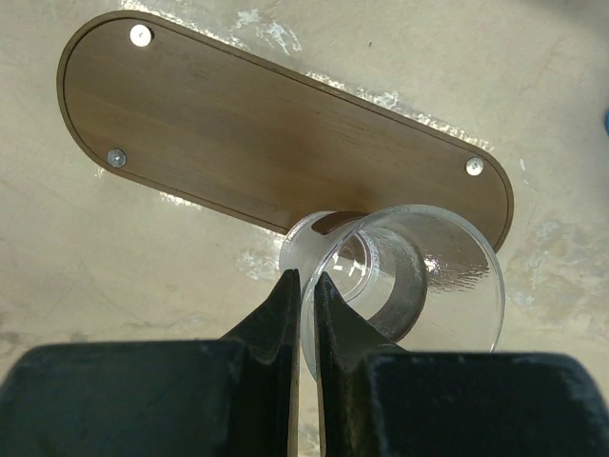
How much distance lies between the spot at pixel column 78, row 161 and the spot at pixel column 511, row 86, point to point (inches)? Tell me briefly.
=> Roughly 12.2 inches.
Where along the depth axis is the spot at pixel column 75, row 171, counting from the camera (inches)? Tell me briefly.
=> Depth: 10.6 inches.
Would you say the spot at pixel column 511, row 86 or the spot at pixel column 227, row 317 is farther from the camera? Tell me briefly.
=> The spot at pixel column 227, row 317 is further away.
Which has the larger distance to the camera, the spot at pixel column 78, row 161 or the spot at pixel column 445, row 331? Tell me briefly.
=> The spot at pixel column 78, row 161 is further away.
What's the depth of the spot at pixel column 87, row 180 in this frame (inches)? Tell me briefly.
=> About 10.7 inches from the camera.
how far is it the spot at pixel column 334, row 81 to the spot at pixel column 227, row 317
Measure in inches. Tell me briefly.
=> Roughly 7.8 inches.
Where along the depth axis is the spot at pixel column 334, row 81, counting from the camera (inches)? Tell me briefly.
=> Looks like 10.0 inches.
